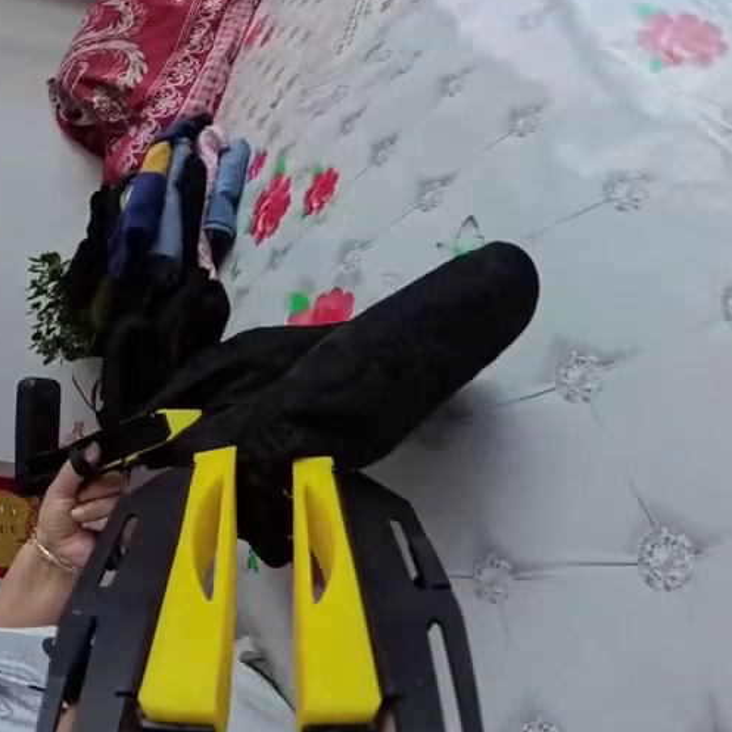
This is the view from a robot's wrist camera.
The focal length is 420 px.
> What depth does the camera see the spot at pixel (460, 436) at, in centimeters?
28.3 centimeters
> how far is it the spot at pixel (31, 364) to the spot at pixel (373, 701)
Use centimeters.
177.7 centimeters
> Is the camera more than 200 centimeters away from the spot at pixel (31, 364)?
no
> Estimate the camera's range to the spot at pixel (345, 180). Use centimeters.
47.8 centimeters
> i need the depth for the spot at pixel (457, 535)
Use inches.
10.2 inches
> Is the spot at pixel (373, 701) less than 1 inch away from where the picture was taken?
no
